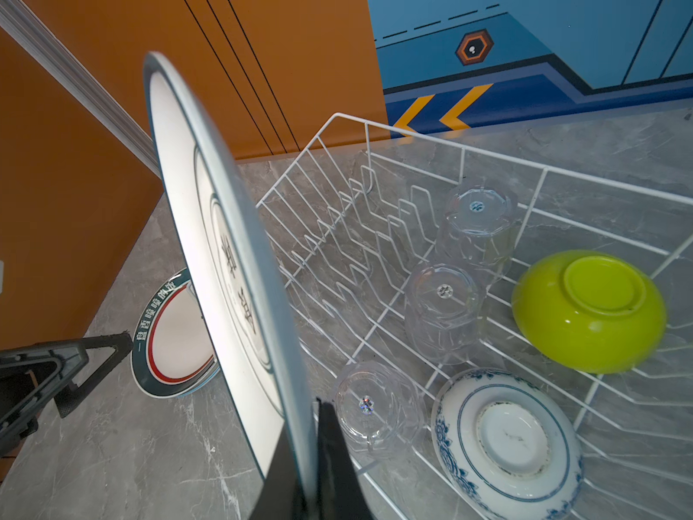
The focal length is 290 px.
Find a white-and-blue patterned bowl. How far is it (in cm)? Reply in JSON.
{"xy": [508, 437], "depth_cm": 22.8}
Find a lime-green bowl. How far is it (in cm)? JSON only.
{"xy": [588, 310], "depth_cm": 24.4}
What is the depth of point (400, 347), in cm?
36.3
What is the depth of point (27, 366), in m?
0.231
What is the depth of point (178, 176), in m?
0.172
